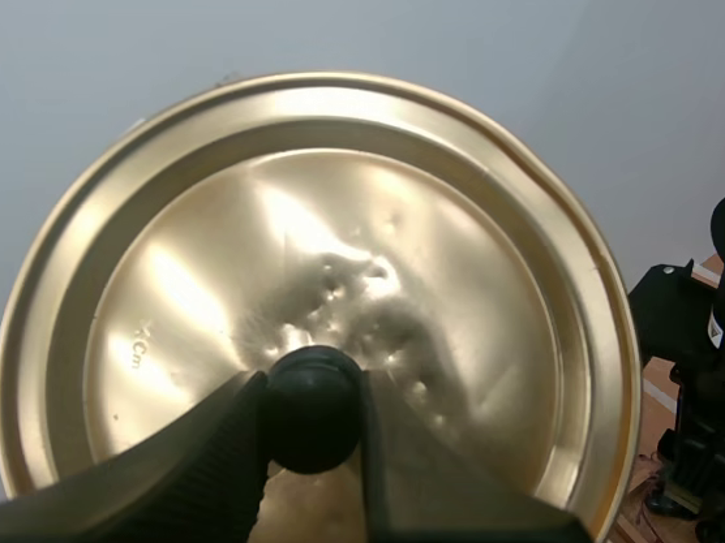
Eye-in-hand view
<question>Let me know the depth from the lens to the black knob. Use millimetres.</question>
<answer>119</answer>
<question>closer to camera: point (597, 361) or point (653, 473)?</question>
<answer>point (597, 361)</answer>
